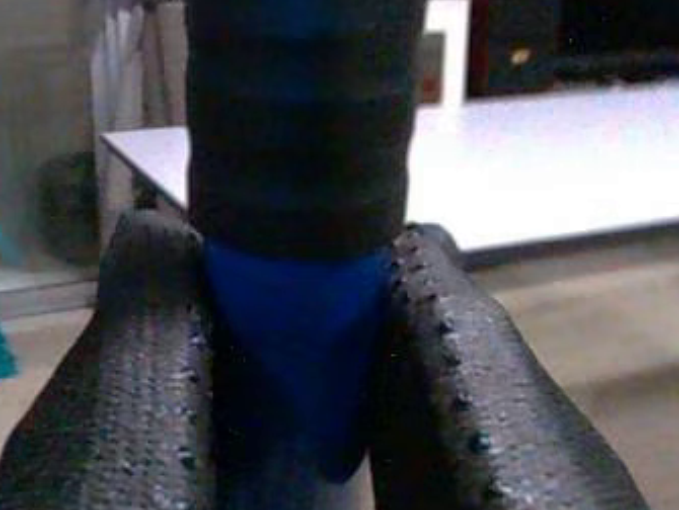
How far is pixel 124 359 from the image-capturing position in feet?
0.223

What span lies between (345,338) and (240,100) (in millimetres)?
25

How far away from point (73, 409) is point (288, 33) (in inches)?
1.38

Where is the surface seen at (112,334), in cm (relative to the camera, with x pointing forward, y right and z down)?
(7.1, -2.0, 0.7)

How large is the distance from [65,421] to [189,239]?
0.027 metres

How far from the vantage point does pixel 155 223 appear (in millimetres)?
89

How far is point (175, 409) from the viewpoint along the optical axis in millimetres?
65

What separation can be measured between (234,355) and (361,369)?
13 mm

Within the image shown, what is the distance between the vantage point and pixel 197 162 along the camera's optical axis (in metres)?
0.075

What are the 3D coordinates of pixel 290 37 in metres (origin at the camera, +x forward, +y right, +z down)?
(0.066, -0.004, -0.018)

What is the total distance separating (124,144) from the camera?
114.4 centimetres

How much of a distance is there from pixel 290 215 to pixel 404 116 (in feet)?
0.047

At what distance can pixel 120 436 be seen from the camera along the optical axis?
0.061 metres

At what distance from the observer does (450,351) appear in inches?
3.02

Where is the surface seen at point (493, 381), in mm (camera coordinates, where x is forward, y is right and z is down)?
(74, 13, 11)

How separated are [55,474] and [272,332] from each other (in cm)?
2.5

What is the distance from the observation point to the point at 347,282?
7.6 cm

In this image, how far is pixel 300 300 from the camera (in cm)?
7.5
